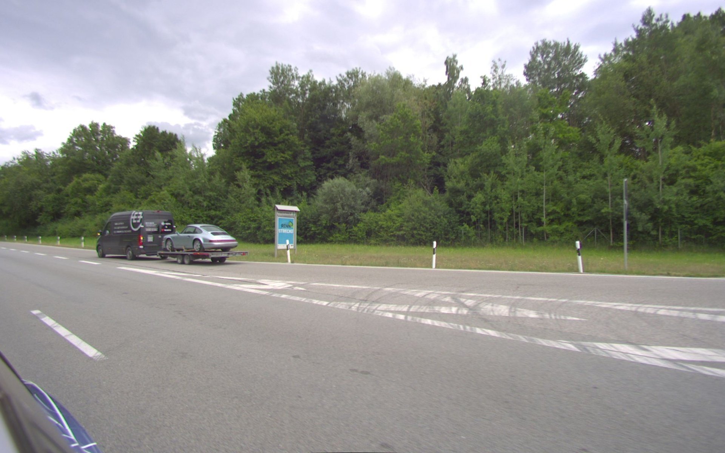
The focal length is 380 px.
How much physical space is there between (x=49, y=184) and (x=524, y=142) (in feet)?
277

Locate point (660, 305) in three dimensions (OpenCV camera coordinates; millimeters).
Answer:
(5642, 1444, 6986)

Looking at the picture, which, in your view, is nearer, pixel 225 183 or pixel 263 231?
pixel 263 231

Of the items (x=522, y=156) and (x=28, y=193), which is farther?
(x=28, y=193)

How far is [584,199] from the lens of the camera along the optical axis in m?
26.8

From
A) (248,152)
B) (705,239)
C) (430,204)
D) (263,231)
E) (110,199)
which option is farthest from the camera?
(110,199)

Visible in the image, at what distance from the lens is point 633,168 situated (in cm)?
2818

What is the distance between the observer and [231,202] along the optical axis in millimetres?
42936

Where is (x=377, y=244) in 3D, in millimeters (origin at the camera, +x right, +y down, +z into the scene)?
(1847, 1686, 34502)

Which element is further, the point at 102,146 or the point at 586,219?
the point at 102,146

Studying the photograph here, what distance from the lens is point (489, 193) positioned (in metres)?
29.8

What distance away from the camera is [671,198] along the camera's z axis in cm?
2302

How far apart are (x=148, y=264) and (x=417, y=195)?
21.1 metres

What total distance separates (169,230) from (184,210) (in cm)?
2773

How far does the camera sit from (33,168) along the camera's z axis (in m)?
70.8

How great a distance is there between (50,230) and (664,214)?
7960cm

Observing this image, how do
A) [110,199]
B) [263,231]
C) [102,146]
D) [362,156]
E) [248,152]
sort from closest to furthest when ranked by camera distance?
[263,231]
[248,152]
[362,156]
[110,199]
[102,146]

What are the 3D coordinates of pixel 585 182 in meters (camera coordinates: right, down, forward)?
(15.61, -2.83, 25.69)

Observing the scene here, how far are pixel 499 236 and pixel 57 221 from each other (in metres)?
74.4

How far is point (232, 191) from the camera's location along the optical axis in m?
44.3

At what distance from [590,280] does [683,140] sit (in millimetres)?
28266

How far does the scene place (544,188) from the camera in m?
27.9

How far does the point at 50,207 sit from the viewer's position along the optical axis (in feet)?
215
